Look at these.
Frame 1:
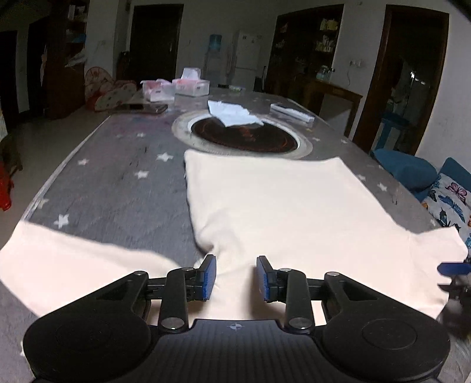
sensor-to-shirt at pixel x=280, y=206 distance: 25.5cm
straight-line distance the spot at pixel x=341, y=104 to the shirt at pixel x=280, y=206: 281.9cm
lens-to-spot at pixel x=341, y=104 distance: 236.7cm
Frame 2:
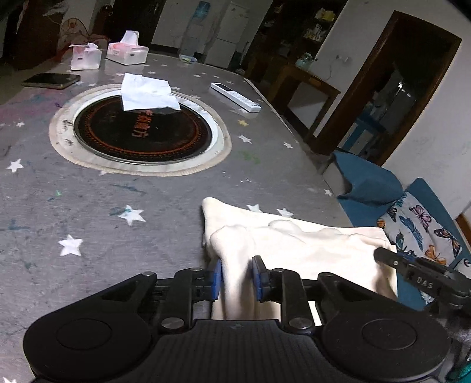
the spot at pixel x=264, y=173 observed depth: 33.6cm
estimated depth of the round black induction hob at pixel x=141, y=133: 29.7cm
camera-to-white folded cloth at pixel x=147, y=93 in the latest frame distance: 38.3cm
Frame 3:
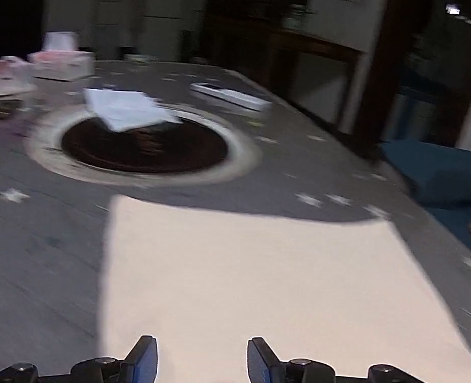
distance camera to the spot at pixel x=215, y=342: 21.8cm
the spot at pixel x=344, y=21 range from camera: 256.4cm
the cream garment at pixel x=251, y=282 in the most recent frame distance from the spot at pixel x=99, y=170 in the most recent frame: 23.1cm
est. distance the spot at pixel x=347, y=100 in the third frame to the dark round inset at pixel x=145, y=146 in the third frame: 243.1cm
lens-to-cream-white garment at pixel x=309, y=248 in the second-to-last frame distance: 21.5cm
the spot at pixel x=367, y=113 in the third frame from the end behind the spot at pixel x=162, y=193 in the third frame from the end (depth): 175.0cm
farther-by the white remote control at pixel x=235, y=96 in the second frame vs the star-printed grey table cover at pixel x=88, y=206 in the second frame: 33.8cm
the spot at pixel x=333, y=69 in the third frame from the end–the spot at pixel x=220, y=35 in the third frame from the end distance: 269.8cm
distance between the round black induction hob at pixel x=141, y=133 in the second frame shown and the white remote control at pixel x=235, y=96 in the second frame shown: 31.5cm
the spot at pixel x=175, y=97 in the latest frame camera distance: 71.5cm
